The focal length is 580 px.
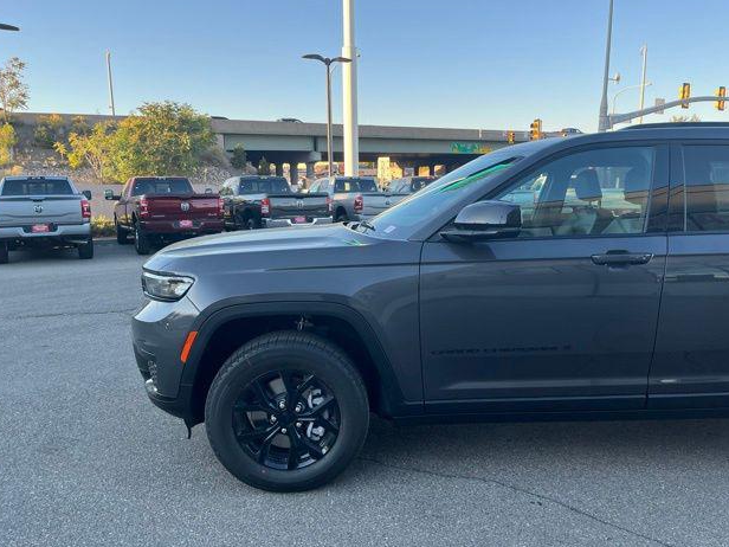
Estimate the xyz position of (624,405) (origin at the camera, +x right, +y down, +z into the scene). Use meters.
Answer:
(1.37, 0.69, 3.03)

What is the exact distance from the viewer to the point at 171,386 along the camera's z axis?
3.00m

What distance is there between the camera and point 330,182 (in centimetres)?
1964

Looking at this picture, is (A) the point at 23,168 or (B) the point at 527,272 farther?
(A) the point at 23,168

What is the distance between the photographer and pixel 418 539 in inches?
103

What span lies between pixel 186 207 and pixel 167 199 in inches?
16.6

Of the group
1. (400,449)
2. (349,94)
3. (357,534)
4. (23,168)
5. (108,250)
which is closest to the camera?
(357,534)

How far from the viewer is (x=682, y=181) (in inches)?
120

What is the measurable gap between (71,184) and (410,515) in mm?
12710

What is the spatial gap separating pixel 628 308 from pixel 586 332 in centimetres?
24

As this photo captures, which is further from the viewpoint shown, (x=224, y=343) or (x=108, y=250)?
(x=108, y=250)

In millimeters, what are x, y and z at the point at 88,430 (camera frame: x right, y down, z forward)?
(-1818, 1032, 3783)

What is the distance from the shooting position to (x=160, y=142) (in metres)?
34.4

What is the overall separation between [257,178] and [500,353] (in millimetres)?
14589

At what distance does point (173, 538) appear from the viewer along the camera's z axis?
2.66 m

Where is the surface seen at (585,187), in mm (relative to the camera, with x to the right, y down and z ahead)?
(1197, -465, 3127)

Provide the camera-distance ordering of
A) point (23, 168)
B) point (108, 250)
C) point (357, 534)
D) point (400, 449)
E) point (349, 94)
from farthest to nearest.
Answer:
1. point (23, 168)
2. point (349, 94)
3. point (108, 250)
4. point (400, 449)
5. point (357, 534)

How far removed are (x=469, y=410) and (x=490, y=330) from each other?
45cm

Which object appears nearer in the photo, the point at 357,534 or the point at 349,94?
the point at 357,534

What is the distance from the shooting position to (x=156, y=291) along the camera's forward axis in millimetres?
3087

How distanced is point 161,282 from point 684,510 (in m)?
2.90

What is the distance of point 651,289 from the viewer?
114 inches

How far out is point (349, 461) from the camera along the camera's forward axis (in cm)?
302
